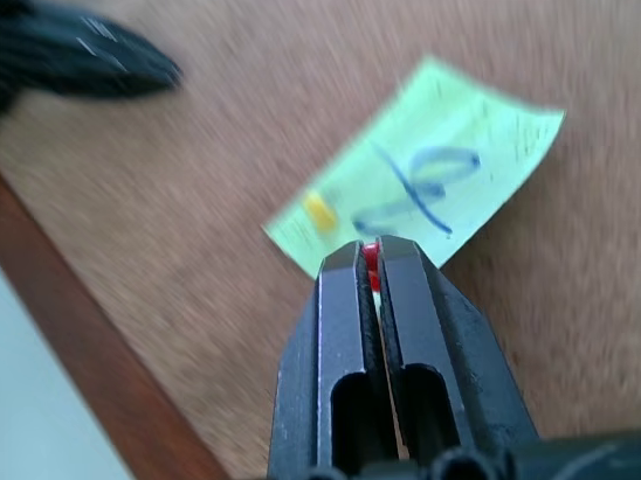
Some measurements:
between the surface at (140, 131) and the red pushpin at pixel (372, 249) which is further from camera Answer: the surface at (140, 131)
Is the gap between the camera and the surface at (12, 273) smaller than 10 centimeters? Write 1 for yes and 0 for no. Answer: 0
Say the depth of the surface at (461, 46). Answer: approximately 16.1 centimeters
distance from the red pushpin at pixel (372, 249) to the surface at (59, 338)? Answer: approximately 10.3 centimeters
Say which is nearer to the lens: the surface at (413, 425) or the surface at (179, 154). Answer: the surface at (413, 425)
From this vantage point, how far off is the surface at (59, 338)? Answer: approximately 14.1 centimeters
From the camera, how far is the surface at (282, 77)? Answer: approximately 17.1 centimeters
